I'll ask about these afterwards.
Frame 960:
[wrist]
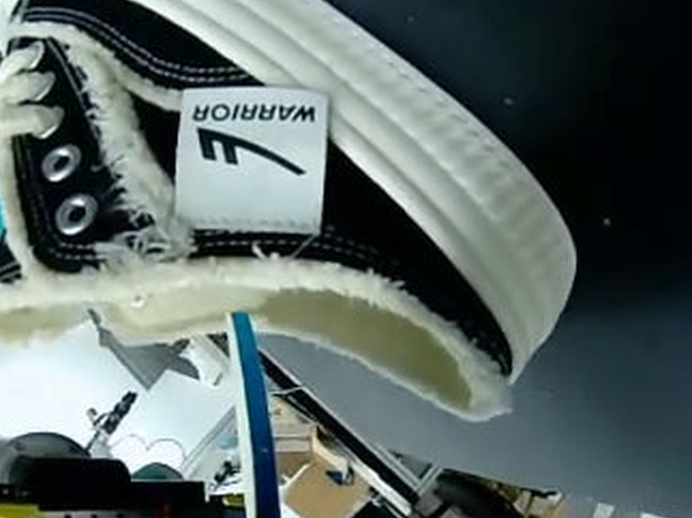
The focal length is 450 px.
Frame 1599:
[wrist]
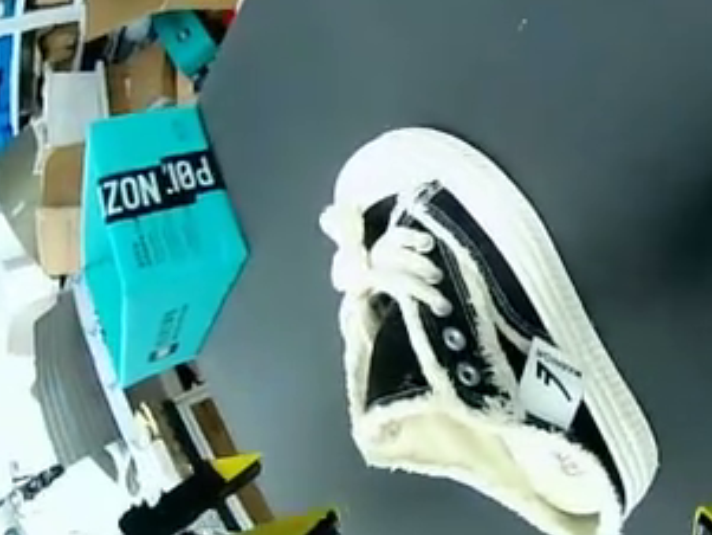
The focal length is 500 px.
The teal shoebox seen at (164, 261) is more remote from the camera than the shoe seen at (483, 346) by 26.5 centimetres.
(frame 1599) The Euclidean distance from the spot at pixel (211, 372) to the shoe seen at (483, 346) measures 63.9 centimetres.
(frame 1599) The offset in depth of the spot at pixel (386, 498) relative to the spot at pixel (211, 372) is -32.1 centimetres.
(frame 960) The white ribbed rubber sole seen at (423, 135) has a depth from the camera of 10.6 centimetres.
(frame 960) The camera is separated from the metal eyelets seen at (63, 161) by 10.0 centimetres.
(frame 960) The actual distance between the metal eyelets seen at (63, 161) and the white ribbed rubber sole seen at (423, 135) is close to 9.1 centimetres.
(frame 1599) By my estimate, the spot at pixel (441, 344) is 21.5 centimetres from the camera.
